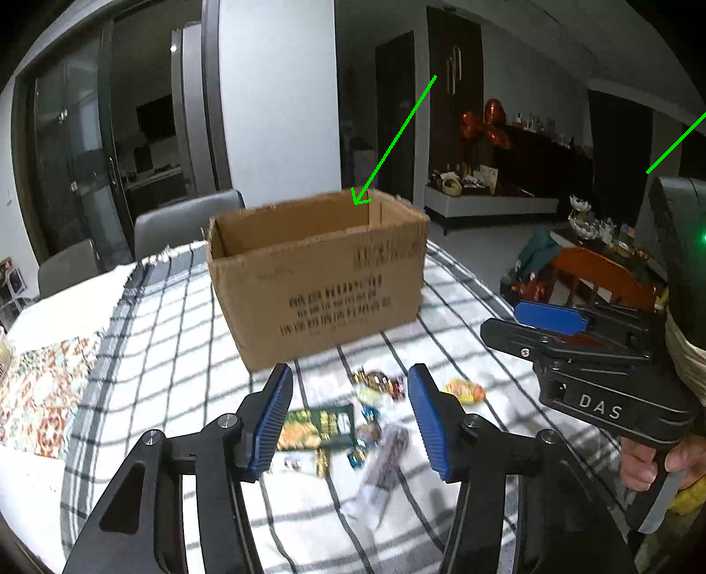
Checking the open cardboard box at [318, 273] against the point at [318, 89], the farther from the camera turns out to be the point at [318, 89].
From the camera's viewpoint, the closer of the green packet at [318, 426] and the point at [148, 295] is the green packet at [318, 426].
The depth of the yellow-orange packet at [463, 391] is 255mm.
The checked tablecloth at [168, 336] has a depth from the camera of 357mm.
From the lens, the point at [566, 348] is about 97mm away.
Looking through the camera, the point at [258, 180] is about 1274mm away.
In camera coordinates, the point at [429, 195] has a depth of 2396mm.
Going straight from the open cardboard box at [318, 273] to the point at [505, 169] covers 3011mm.
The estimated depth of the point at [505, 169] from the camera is 2325mm.
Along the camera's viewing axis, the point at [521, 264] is 520mm out.
